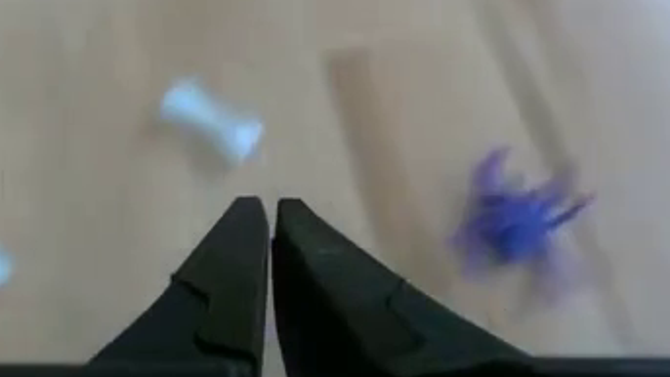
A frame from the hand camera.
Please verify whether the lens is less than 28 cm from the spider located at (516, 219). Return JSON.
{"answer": true}
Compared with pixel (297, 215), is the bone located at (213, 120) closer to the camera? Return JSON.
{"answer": false}
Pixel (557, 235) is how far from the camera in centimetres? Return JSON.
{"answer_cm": 15.2}
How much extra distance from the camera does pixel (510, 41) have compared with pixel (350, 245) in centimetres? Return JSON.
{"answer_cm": 7.6}
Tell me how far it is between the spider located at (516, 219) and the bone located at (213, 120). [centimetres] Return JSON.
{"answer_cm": 7.2}
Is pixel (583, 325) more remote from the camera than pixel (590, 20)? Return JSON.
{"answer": false}
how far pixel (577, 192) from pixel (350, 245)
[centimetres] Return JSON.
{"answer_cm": 8.5}
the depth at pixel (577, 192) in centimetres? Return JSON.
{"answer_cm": 15.6}
